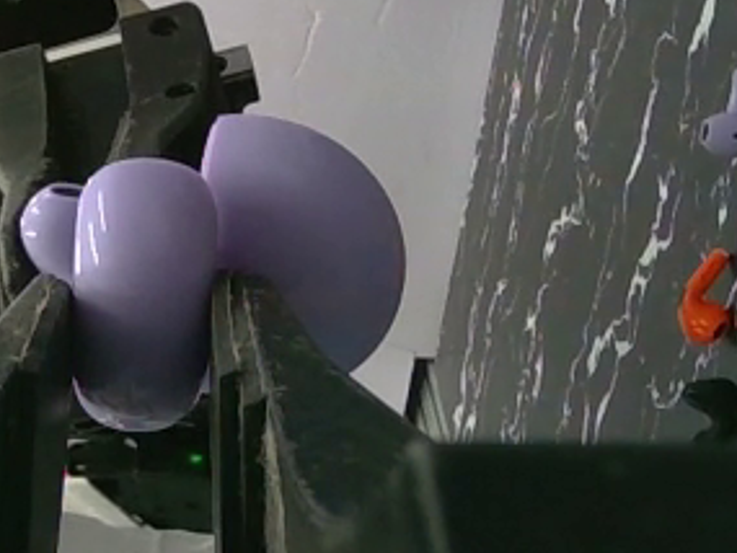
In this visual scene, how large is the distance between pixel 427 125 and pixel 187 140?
623mm

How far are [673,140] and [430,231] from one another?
44.6 cm

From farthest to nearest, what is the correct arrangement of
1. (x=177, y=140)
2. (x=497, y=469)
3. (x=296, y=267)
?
(x=177, y=140) > (x=296, y=267) > (x=497, y=469)

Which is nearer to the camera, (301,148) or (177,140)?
(301,148)

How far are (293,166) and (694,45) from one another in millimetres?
317

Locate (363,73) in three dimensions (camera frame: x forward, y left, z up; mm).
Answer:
(822, 5, 164)

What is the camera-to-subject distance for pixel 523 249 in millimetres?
642

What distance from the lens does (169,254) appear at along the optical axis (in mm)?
132

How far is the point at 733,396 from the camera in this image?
1.165ft

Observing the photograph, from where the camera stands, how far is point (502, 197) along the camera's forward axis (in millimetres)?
711

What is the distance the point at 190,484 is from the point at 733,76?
0.782 feet

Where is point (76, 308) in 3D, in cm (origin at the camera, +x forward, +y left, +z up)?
(13.3, 3.9, -0.4)

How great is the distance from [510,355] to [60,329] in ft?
1.789

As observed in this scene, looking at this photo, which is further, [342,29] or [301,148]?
[342,29]

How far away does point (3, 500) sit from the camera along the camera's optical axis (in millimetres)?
81

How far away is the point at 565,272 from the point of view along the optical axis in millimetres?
555

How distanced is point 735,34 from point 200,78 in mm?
229

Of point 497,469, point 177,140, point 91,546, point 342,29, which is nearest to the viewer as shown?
point 497,469

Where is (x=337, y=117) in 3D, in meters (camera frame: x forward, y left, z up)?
(0.834, 0.026, 0.131)

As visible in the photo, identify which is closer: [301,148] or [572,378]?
[301,148]

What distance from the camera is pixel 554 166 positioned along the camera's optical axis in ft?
1.963

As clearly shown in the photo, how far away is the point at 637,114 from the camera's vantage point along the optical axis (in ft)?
1.567

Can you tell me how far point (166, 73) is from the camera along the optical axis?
243mm
